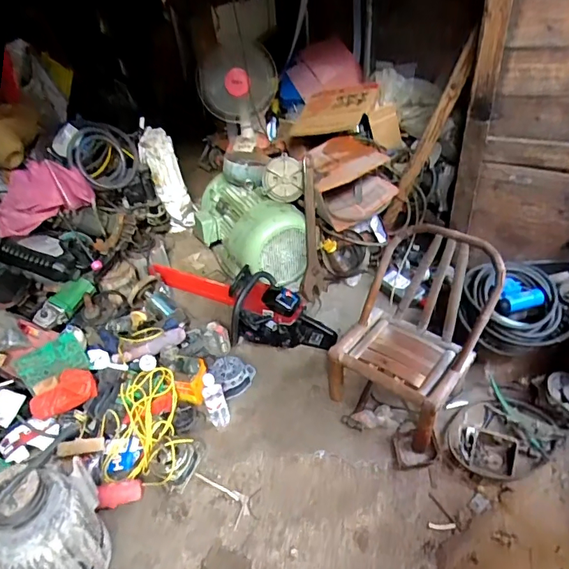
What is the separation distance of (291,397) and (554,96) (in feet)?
3.28

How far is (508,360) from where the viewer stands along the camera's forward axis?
53.57 inches

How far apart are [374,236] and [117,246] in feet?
2.78

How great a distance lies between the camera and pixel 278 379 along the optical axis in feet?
4.85

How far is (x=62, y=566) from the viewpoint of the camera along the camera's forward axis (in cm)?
93.6

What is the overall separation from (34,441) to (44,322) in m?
0.32

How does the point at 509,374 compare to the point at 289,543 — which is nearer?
the point at 289,543

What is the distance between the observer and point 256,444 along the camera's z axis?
51.25 inches

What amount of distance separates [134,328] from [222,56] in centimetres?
91.1

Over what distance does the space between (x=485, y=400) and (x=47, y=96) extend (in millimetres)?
1763

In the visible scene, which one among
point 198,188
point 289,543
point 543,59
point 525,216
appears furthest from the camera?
point 198,188

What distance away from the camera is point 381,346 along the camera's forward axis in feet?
4.21

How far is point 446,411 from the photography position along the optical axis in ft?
4.32

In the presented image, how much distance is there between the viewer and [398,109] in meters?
1.29

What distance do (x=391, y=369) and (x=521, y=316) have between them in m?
0.42

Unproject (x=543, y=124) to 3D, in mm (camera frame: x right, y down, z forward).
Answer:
(592, -365, 1044)

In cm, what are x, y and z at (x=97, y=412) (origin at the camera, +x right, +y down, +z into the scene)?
(-52.0, 35.6, 127.4)

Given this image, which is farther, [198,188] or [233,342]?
[198,188]

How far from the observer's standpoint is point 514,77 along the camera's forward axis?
94.5 centimetres

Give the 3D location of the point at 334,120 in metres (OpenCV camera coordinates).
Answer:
(0.148, -0.485, 1.350)

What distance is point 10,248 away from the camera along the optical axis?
1.22m

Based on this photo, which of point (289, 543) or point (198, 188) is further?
point (198, 188)

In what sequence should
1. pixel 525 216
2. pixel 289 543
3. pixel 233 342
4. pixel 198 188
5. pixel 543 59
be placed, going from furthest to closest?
pixel 198 188
pixel 233 342
pixel 525 216
pixel 289 543
pixel 543 59
